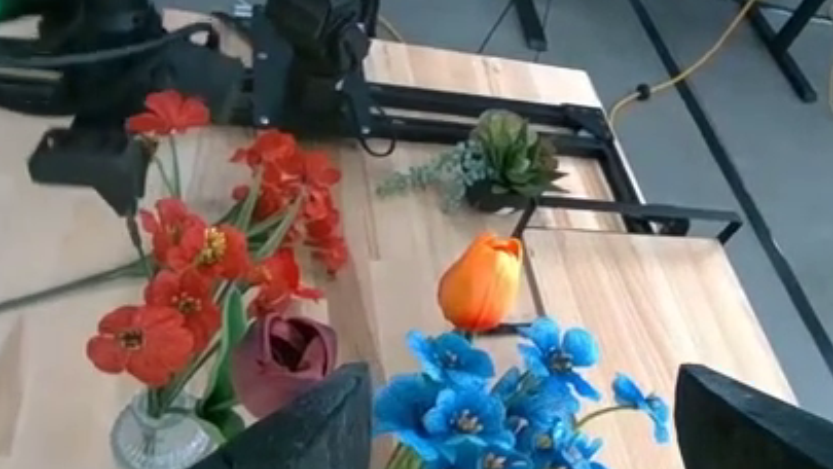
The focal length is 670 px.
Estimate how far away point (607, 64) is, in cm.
271.6
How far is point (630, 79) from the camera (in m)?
2.707
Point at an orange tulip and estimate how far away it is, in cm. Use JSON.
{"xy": [480, 282], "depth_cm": 28.3}
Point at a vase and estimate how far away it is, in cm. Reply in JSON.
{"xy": [159, 445], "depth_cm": 39.6}
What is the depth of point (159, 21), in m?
0.418
